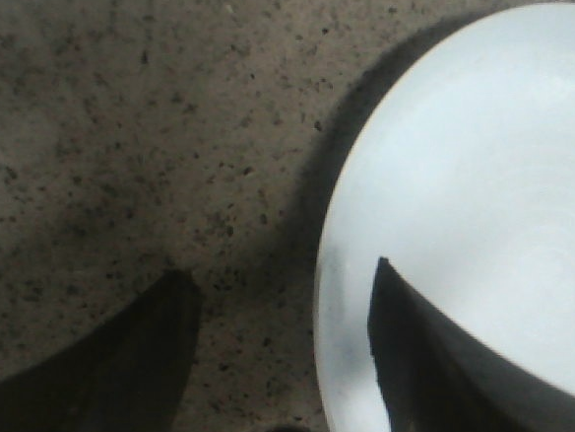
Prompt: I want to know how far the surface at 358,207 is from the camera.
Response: 136 mm.

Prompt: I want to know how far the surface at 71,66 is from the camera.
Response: 127 mm.

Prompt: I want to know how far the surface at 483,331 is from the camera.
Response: 156 mm.

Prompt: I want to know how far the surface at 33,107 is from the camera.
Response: 125 mm.

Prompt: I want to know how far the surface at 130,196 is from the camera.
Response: 130 mm.

